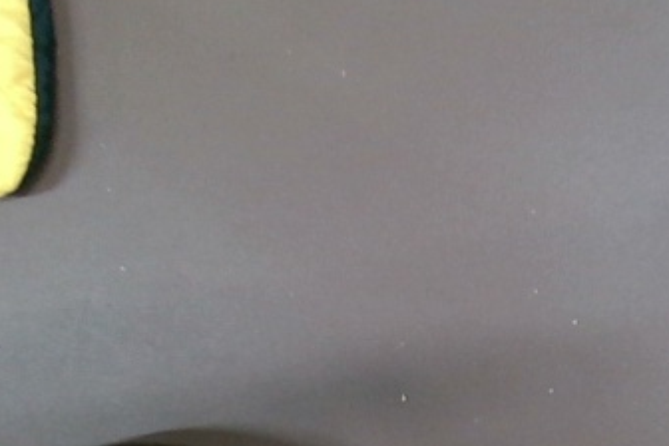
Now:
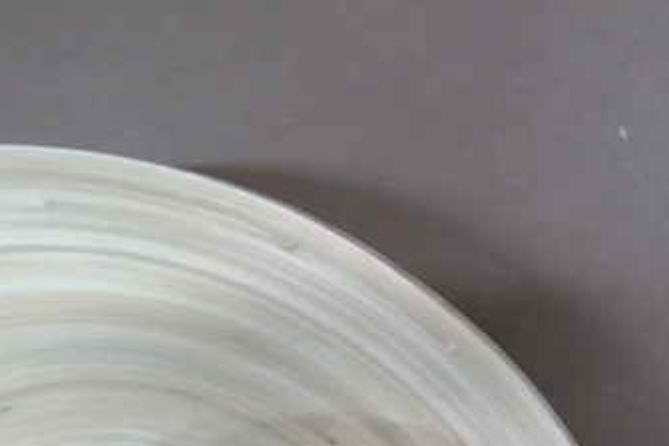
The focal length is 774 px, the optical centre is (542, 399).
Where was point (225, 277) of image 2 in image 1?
out of view
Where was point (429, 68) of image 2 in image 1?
[290, 372]
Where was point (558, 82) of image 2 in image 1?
[361, 375]
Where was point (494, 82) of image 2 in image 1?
[326, 377]
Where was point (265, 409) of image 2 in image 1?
out of view
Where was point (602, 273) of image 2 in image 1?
out of view
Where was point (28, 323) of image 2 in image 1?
out of view
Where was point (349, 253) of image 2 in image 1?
out of view
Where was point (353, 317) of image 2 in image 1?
out of view
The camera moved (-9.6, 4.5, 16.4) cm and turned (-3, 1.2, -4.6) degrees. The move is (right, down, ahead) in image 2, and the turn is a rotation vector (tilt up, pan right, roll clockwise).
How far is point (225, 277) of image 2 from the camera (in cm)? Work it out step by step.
Match in image 1: out of view, so can't triangulate
Depth ≈ 18.2 cm
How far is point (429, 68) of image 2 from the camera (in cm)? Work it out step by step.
Match in image 1: (290, 372)
Lens distortion: small
Without the rotation = (290, 372) rotated by (3, -1.2, 4.6) degrees = (276, 310)
Parallax in y = 310 − 68 = 242 px
Pixels from centre = 310 − 399 = -89 px
Depth = (focal length × move down − pixels from centre × move ahead) ÷ parallax = (774 × 4.5 − (-89) × 16.4) ÷ 242 = (3483 − (-1459.6)) ÷ 242 = 4942.6 ÷ 242 = 20.4 cm
